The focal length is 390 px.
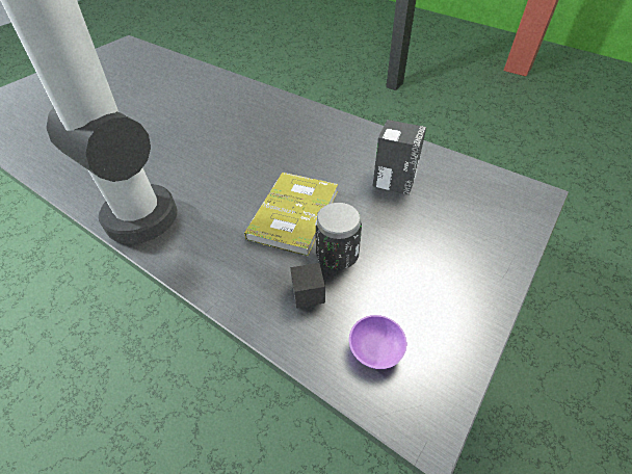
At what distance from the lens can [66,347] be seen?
149.0 cm

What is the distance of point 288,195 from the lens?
75.6 centimetres

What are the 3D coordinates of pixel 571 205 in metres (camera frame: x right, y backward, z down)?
(1.286, -1.929, -0.160)

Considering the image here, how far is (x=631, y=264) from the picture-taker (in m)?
1.681

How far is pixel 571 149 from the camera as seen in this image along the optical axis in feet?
7.319

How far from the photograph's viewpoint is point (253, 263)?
2.212 feet

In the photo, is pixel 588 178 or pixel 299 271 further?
pixel 588 178

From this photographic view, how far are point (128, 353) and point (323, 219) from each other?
1216 mm

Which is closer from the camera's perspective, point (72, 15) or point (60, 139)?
point (72, 15)

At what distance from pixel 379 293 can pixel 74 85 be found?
530mm

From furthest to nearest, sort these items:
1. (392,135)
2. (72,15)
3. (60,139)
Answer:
(392,135), (60,139), (72,15)

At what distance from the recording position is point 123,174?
0.612 m

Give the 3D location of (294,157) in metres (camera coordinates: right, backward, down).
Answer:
(-0.048, -0.869, -0.179)

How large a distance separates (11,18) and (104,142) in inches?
6.67

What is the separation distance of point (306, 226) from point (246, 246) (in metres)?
0.114

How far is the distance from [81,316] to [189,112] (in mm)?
1067

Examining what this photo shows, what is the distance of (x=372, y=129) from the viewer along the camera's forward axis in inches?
36.83

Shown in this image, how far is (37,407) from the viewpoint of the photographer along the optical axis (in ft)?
4.410

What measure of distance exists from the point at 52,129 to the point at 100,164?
0.321ft

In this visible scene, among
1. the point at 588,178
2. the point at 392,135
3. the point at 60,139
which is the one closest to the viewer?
the point at 60,139

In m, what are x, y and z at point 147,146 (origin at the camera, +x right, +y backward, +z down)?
(-0.273, -0.624, -0.147)

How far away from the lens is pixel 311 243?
689mm
